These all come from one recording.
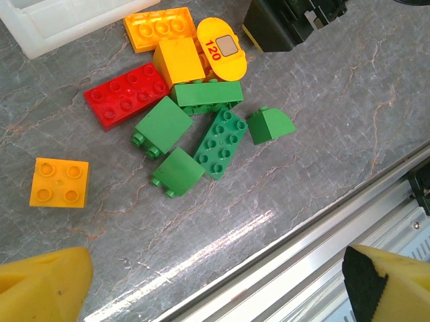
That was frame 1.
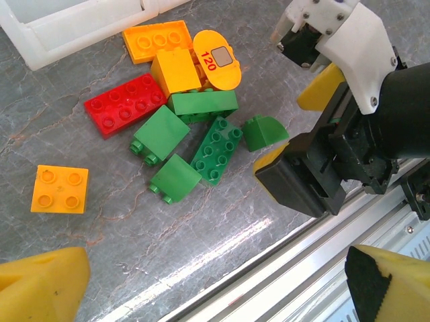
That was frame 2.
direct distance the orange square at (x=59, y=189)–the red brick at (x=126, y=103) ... 3.5 inches
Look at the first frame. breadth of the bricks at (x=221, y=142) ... 1.2 inches
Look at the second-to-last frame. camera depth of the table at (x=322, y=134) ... 12.5 inches
